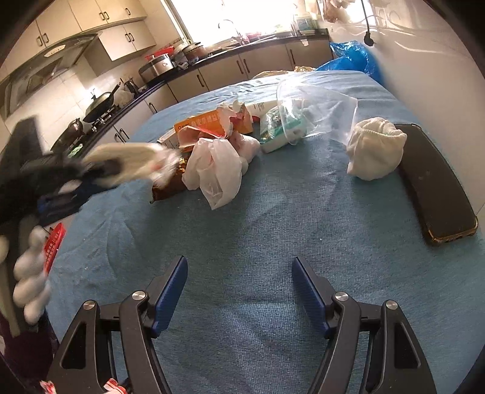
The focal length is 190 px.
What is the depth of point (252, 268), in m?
0.134
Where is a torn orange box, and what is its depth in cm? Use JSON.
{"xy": [208, 121], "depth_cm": 22.8}
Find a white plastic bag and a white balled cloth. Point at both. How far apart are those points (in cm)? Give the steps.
White plastic bag: pixel (214, 166), depth ≈ 14.9 cm
White balled cloth: pixel (376, 144), depth ≈ 11.3 cm
Gap across the image ≈ 13.1 cm
Depth gap = 14.9 - 11.3 = 3.6 cm
Total distance = √(gap across the image² + depth gap²) = √(13.1² + 3.6²) = 13.6 cm
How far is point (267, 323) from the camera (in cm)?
10.5
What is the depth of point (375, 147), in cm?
11.5
